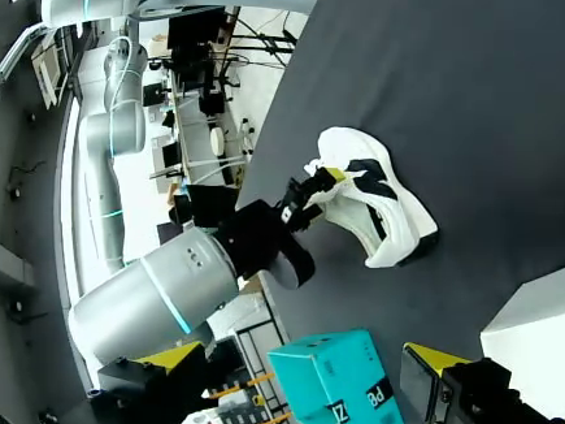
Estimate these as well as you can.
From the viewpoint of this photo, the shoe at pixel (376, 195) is 38.3 cm away.
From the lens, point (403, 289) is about 45.4 cm away.
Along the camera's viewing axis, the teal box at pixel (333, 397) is 47.1 cm out.
